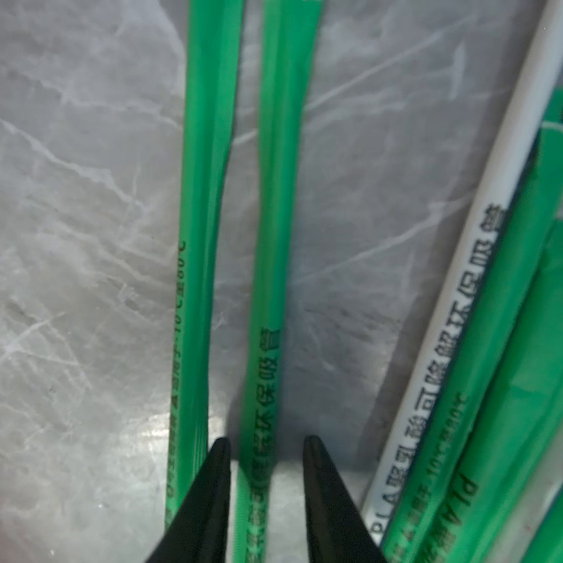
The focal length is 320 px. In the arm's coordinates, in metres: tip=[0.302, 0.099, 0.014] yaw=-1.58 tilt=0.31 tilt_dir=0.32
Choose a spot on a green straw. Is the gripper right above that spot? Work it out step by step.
Green straw: at (272, 273)
Going straight down, the gripper lands at: (269, 456)
Gap right in the image: about 0.001 m
Gap up in the image: about 0.052 m
Image right, in the arm's axes = (cos(yaw), sin(yaw)) = (cos(-1.58), sin(-1.58)) = (-0.009, -1.000)
Image up, in the arm's axes = (-sin(yaw), cos(yaw)) = (1.000, -0.009)
Move = gap right * image right + gap up * image up = 0.001 * (-0.009, -1.000) + 0.052 * (1.000, -0.009) = (0.052, -0.001) m
Target = tip + move = (0.302, 0.099) + (0.052, -0.001) = (0.354, 0.098) m
Distance to move = sqrt(0.052^2 + (-0.001)^2) = 0.052 m
Lined up (within 0.02 m)? 0.052 >= 0.02, so no
